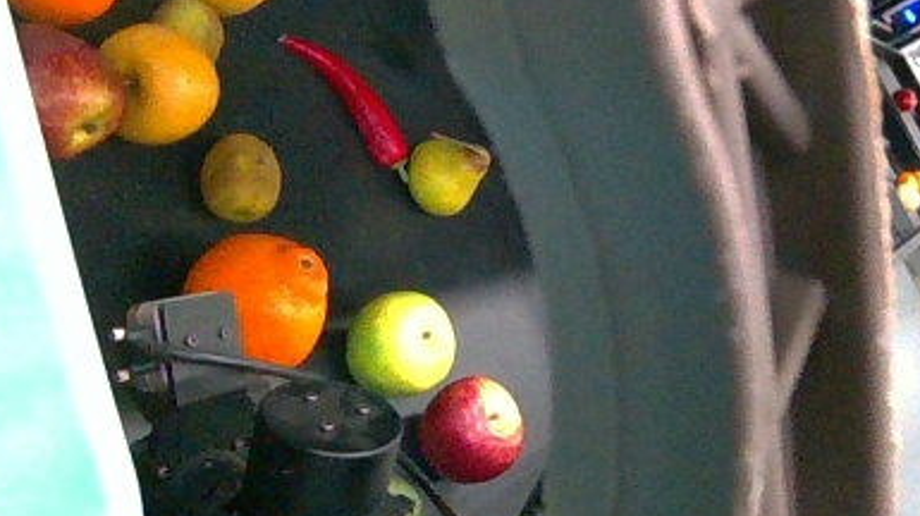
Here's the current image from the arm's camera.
Which side of centre, left or right, is the only one the lemon at x=242, y=175 is present in?
left
Should the camera swing right or left to carry the orange at x=276, y=275 away from the centre of the view?
right
If the lemon at x=242, y=175 tows the red apple at x=471, y=421 behind it, which way is the pair heading in the image, right or left?
left
When the red apple at x=471, y=421 is pulled away from the orange at x=276, y=275, which side of the red apple at x=471, y=421 goes first, right or left?
right
